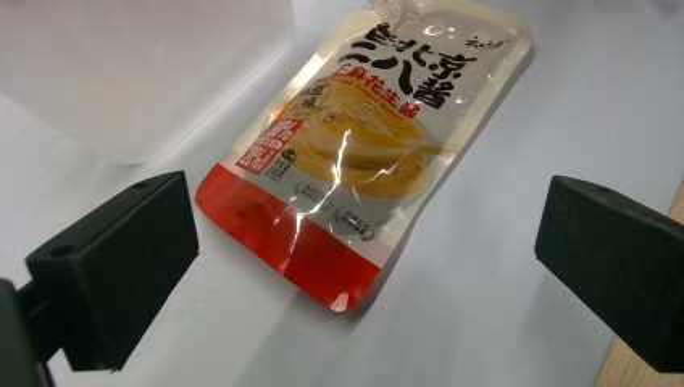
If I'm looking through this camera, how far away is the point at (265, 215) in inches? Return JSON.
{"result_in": 5.3}

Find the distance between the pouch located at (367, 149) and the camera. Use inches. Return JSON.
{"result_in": 5.5}

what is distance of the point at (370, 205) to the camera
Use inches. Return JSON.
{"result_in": 5.2}

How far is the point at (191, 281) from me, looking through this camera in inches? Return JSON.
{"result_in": 5.7}

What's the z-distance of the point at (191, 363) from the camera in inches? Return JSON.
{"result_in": 5.1}

